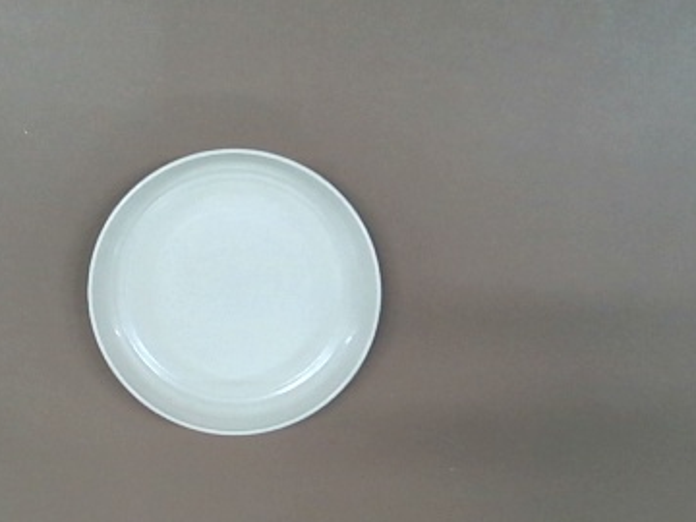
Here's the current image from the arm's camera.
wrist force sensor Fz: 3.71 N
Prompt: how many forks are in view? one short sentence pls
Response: There are no forks in view.

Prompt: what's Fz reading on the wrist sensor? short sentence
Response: The wrist force sensor reads 3.71 N on Fz.

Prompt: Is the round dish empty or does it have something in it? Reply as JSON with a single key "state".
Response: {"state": "empty"}

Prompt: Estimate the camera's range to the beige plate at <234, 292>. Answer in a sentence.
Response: It's about 52.4 cm away.

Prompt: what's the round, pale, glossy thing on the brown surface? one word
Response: Plate

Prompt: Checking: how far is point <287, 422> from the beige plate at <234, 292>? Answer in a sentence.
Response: My estimate is 9.9 cm.

